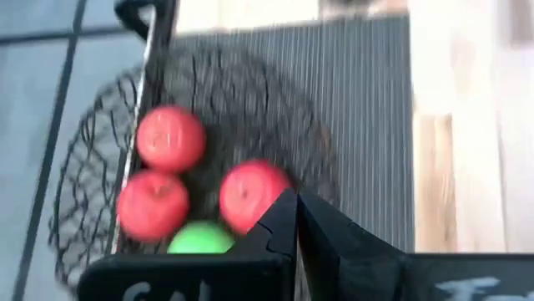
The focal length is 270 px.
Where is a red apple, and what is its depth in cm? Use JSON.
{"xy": [153, 203], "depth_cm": 30.8}
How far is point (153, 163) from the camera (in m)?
0.32
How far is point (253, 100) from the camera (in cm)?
38.5
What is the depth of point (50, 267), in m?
1.51
